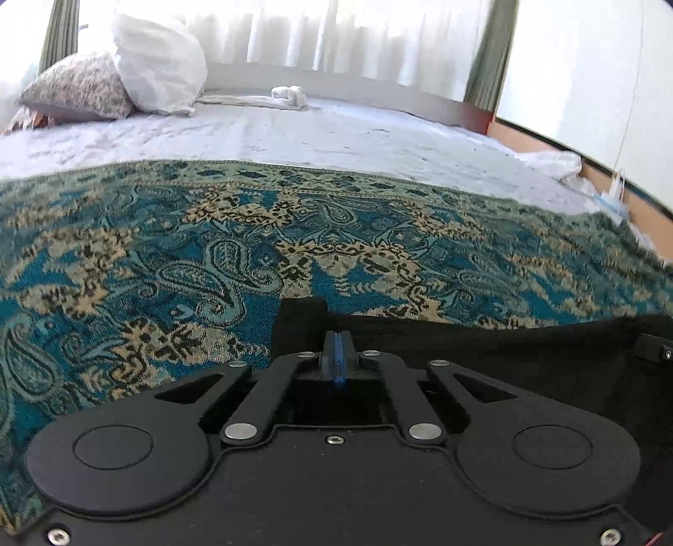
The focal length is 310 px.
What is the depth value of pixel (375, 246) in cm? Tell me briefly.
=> The z-distance from the camera to pixel (375, 246) is 27.4 cm.
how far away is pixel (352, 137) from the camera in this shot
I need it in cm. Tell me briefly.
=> The estimated depth of pixel (352, 137) from the camera is 66.4 cm.
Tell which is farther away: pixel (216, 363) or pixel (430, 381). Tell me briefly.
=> When pixel (216, 363) and pixel (430, 381) are compared by camera distance, the farther is pixel (216, 363).
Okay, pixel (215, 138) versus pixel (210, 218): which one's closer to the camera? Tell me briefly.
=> From the camera's viewpoint, the closer of pixel (215, 138) and pixel (210, 218) is pixel (210, 218).
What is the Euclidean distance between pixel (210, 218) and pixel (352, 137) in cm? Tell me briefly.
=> The 3D distance between pixel (210, 218) and pixel (352, 137) comes to 49.0 cm.
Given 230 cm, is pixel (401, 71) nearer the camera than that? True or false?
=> true
